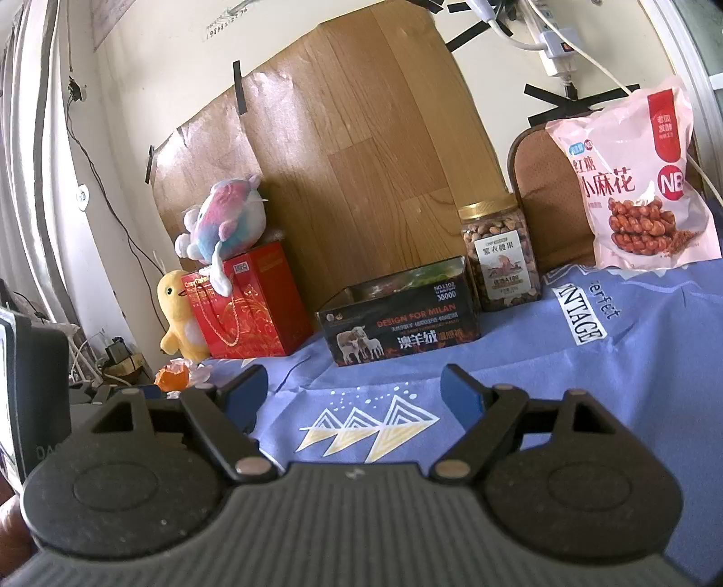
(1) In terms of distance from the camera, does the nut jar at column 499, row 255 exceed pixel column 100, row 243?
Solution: no
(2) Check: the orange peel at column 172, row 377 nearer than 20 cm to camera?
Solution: no
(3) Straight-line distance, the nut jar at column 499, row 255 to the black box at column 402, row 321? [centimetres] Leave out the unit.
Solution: 15.8
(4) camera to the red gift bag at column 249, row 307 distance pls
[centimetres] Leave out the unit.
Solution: 56.6
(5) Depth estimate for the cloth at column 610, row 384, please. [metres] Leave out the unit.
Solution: 0.198
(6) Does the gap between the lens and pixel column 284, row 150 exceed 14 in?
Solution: yes
